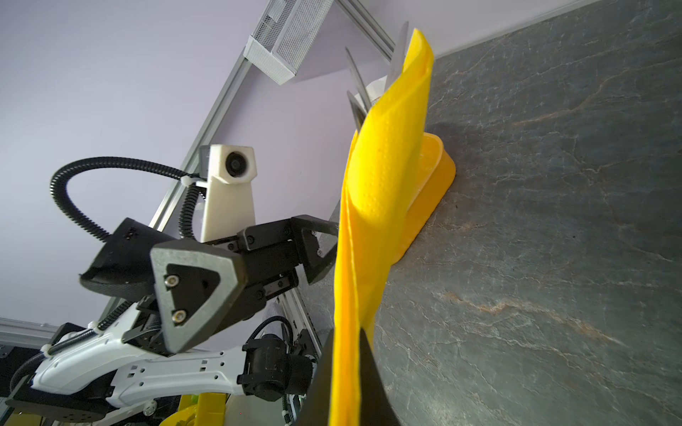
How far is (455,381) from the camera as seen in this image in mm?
295

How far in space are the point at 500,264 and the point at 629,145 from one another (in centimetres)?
17.8

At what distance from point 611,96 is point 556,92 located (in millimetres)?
65

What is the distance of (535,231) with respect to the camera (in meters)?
0.294

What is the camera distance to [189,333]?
0.142 meters

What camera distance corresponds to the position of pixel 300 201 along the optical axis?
72.0cm

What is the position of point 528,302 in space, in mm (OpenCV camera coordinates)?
(207, 104, 270)

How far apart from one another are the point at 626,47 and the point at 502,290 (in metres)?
0.325

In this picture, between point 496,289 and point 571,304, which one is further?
point 496,289

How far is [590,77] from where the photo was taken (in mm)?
316

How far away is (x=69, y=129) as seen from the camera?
0.488 m

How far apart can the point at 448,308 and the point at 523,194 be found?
0.581 ft

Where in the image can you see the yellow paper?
(372, 192)

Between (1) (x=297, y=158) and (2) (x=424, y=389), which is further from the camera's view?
(1) (x=297, y=158)

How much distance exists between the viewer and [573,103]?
32.0cm

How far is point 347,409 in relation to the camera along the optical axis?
55 millimetres

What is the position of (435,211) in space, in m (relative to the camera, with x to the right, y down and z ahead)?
(0.161, 0.012, 0.426)

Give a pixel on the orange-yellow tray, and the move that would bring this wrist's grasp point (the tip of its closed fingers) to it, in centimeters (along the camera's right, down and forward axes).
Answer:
(435, 185), offset (15.1, -8.0, 30.1)
